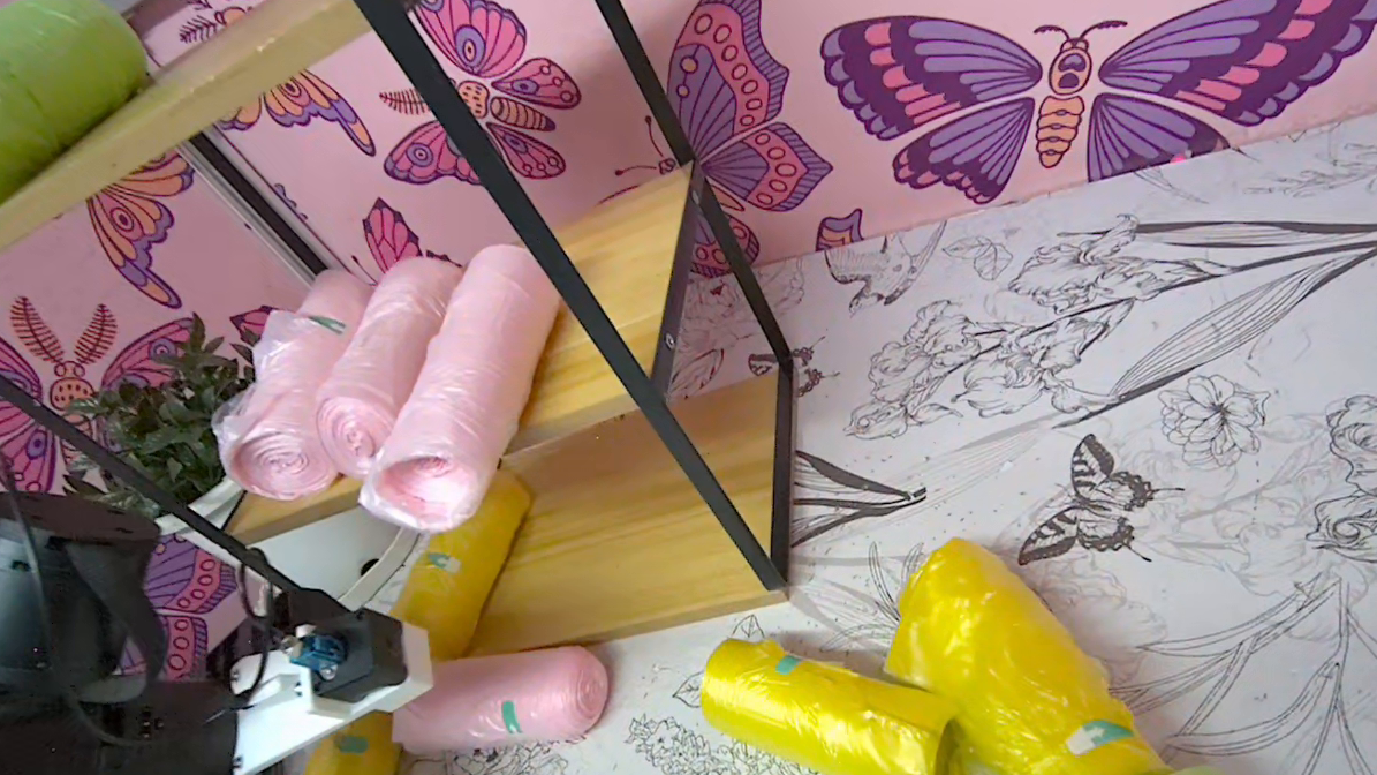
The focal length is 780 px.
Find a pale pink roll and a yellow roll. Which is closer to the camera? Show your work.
Pale pink roll: at (506, 698), depth ≈ 47.3 cm
Yellow roll: at (982, 646), depth ≈ 35.1 cm
Comparison: 35.1 < 47.3
Closer to the camera: yellow roll
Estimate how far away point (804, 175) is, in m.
0.693
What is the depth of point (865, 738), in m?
0.353
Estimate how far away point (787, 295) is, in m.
0.687
